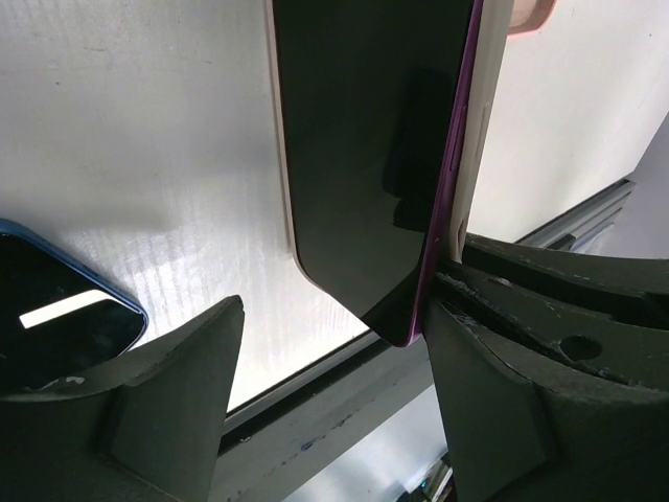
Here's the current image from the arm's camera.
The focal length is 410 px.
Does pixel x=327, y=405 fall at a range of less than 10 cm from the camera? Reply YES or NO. NO
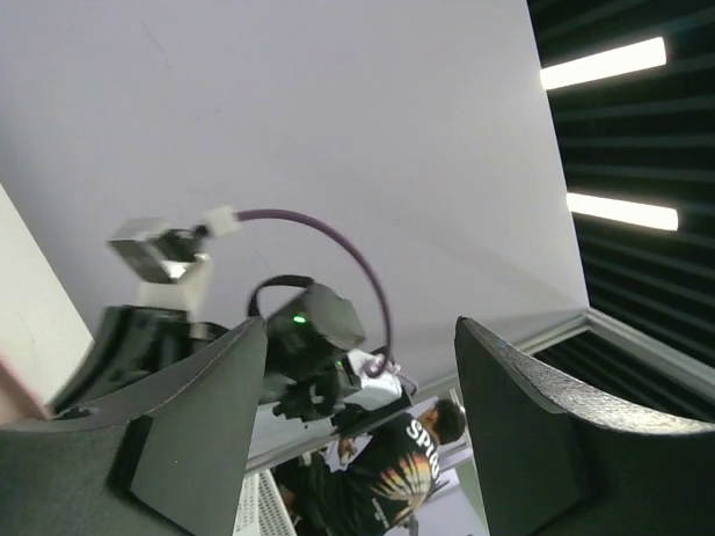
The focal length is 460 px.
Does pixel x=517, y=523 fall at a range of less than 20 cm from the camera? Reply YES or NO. YES
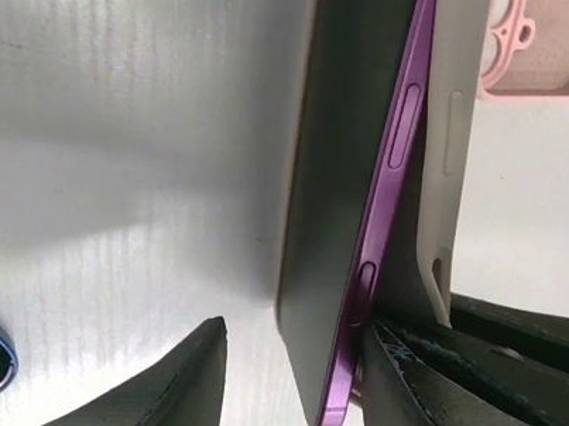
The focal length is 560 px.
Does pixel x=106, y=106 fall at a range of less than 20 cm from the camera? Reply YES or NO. YES
